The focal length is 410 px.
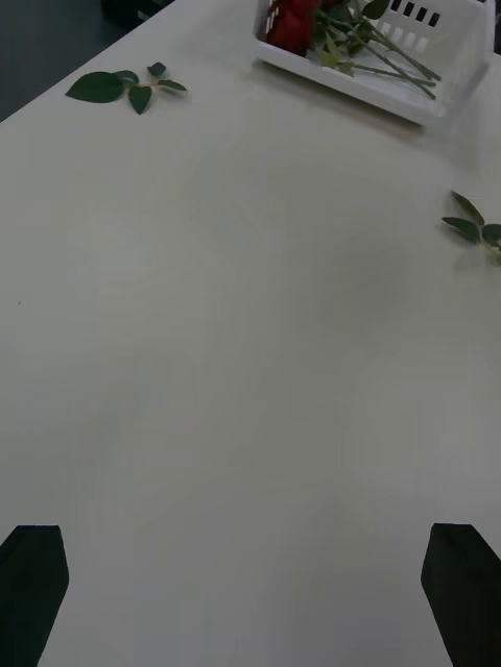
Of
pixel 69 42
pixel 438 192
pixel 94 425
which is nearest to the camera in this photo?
pixel 94 425

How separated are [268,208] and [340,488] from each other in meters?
0.330

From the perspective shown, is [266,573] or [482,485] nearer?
[266,573]

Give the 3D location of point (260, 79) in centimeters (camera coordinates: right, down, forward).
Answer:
(2.0, -40.7, 64.8)

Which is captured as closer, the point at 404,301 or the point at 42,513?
the point at 42,513

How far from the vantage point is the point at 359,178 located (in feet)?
1.868

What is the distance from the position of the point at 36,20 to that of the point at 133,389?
2.417 m

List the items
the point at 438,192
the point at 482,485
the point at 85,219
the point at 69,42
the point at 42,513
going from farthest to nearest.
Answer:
1. the point at 69,42
2. the point at 438,192
3. the point at 85,219
4. the point at 482,485
5. the point at 42,513

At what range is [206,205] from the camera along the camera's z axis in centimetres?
48.6

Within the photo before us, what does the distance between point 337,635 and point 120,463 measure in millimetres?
206

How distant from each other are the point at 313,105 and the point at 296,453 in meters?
0.548

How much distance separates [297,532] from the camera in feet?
1.068

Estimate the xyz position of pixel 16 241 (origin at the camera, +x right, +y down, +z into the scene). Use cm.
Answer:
(-23.4, -9.4, 41.0)

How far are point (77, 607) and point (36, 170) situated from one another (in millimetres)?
437

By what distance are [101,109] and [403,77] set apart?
53.2 cm

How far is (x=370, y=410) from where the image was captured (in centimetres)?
39.2

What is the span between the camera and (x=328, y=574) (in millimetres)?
314

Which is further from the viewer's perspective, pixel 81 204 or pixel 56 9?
pixel 56 9

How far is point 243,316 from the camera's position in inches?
16.45

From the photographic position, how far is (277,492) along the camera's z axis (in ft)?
1.108

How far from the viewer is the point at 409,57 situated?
2.472 feet

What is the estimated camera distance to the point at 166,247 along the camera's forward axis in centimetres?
44.3

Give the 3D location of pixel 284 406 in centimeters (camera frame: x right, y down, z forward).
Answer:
(3.3, 6.7, 37.7)
